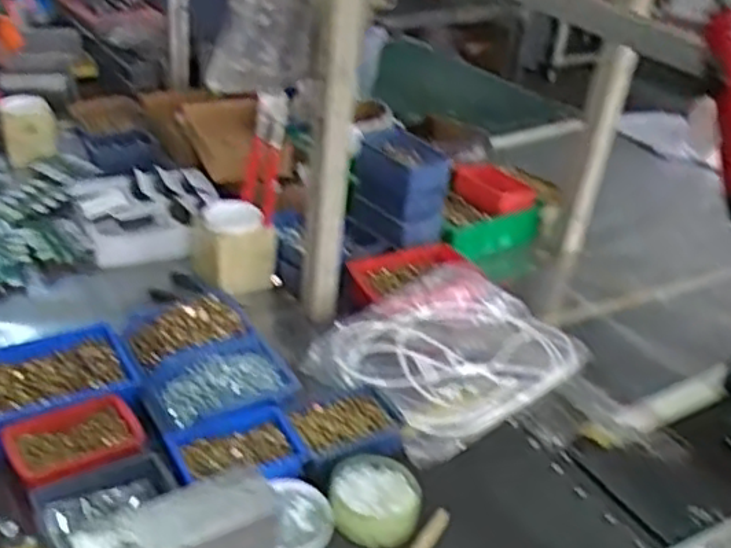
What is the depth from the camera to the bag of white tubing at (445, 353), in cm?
115.3
